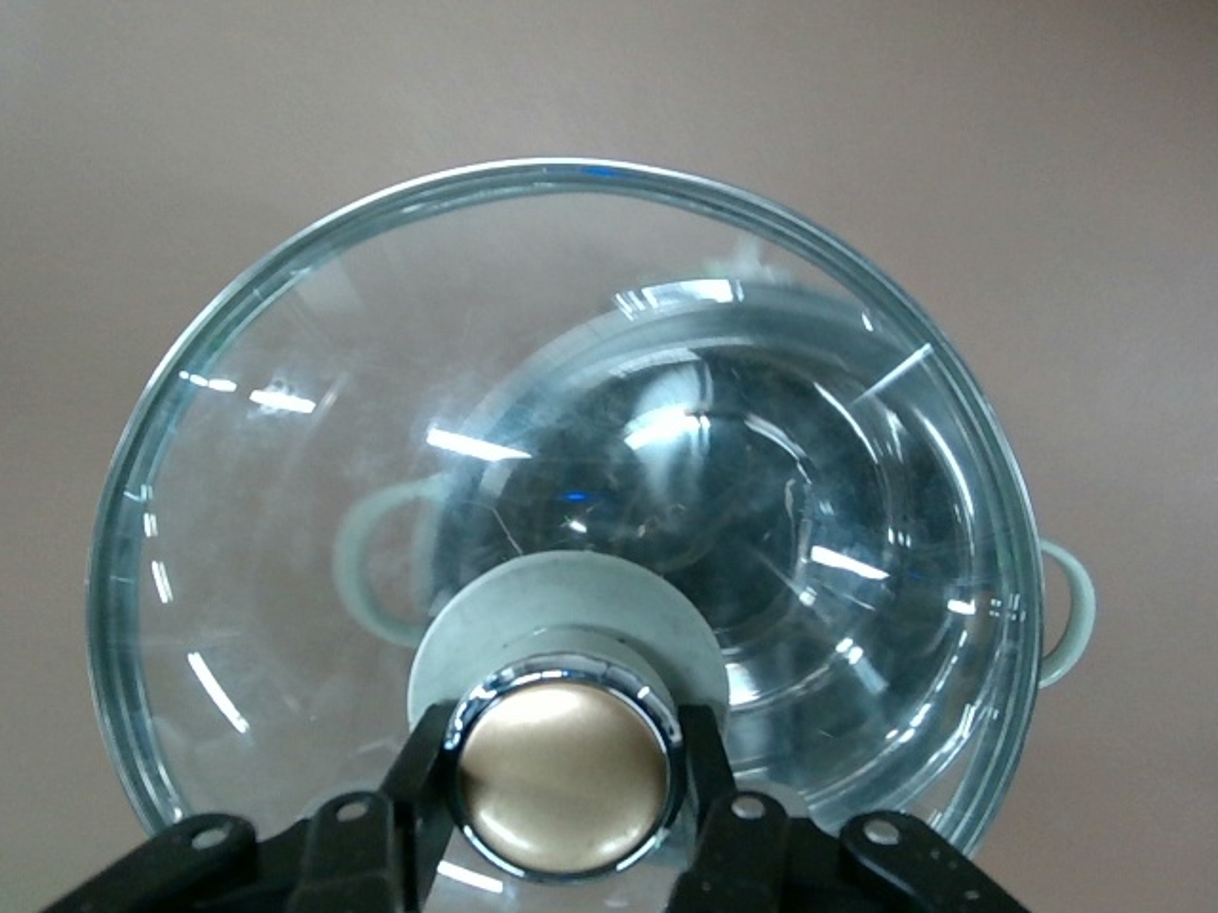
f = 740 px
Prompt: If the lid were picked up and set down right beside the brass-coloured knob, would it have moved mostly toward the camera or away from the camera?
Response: Toward the camera

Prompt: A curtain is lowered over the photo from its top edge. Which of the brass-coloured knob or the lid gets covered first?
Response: The lid

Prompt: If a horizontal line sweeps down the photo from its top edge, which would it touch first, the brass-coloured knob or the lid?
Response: The lid

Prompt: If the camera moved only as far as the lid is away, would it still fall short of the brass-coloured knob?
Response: No

